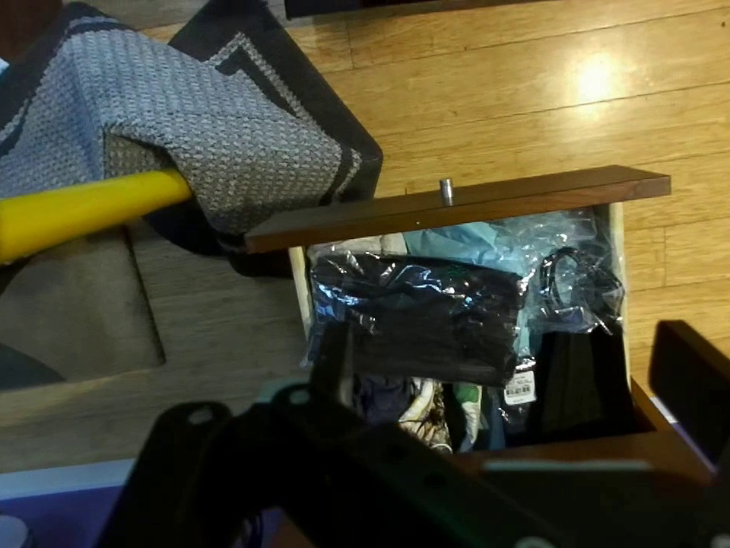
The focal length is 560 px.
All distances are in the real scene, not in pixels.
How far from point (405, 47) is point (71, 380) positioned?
3.588ft

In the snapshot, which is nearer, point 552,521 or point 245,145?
point 552,521

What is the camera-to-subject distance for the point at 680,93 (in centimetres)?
107.4

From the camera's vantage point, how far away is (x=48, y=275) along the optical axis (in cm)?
133.1

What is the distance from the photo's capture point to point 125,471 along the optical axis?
1357 mm

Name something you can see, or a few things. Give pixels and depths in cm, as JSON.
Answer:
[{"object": "yellow pole", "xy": [59, 217], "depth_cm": 70.4}, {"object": "crumpled grey mat", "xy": [211, 144], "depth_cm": 101.4}, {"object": "small metal knob", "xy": [446, 192], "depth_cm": 49.3}]

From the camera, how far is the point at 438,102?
3.680 ft

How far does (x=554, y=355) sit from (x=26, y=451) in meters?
1.41

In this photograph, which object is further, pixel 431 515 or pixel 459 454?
pixel 459 454

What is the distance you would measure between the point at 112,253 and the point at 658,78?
1.22 metres

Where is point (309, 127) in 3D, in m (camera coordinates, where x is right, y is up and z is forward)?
(-0.109, 0.292, 1.120)

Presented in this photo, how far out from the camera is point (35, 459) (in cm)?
143.0

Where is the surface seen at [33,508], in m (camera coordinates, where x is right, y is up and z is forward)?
(-0.734, -0.519, 1.277)

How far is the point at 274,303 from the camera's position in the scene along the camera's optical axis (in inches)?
50.79

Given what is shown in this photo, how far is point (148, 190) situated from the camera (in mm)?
912

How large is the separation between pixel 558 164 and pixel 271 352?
0.76 meters

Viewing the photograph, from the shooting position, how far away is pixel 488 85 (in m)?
1.10

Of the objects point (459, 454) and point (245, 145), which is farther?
point (245, 145)
